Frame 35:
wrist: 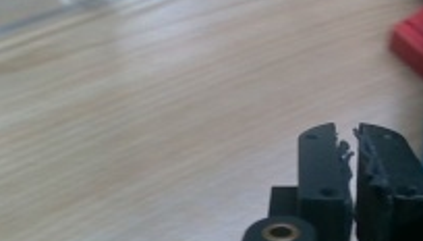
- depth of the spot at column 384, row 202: 7.0 centimeters.
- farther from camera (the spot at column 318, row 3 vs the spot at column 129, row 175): The spot at column 318, row 3.
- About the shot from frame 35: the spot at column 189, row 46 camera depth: 17.6 centimeters.
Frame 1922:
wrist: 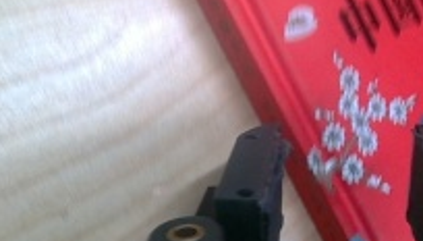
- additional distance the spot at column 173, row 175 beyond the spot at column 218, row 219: 3.5 centimeters.
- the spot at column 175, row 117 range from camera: 11.0 centimeters.
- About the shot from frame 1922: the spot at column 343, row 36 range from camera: 11.5 centimeters.
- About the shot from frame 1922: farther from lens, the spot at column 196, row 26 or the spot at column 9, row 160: The spot at column 196, row 26.
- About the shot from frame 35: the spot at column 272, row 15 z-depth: 18.2 centimeters.
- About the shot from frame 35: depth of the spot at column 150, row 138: 15.4 centimeters.
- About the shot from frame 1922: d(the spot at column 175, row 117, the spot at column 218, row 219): 4.3 centimeters.
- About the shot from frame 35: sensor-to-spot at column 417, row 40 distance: 15.7 centimeters.
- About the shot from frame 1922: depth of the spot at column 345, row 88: 11.1 centimeters.
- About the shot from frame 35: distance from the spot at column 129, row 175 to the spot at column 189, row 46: 5.6 centimeters.
